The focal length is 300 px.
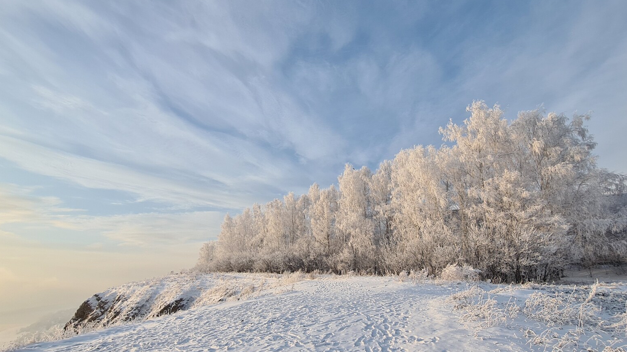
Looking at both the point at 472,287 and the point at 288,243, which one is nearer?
the point at 472,287

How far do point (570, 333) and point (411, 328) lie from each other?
3118mm

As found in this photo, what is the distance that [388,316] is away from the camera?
8062 millimetres

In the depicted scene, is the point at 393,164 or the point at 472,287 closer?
the point at 472,287

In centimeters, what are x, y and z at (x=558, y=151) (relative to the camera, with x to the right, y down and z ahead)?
(1678, -155, 1970)

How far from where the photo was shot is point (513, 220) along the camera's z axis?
53.5 ft

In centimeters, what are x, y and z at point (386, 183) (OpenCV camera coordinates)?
(812, 98, 3219)

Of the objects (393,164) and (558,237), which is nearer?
(558,237)

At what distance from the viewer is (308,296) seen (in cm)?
1247

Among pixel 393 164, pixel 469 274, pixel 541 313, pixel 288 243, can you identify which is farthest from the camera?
pixel 288 243

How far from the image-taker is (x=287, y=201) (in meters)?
42.1

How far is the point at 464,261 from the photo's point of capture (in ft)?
56.7

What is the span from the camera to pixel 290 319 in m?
8.45

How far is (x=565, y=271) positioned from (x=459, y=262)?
12438 mm

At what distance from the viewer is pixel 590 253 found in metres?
19.1

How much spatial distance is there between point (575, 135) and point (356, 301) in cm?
2289

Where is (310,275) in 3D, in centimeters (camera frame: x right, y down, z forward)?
(-14, 760, 2170)

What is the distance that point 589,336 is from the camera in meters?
5.62

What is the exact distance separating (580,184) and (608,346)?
66.0ft

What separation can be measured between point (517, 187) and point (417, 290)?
9.44 meters

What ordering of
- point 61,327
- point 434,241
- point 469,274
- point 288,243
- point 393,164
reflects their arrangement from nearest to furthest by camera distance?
point 61,327 < point 469,274 < point 434,241 < point 393,164 < point 288,243

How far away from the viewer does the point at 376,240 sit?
94.6ft

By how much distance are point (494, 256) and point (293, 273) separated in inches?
616
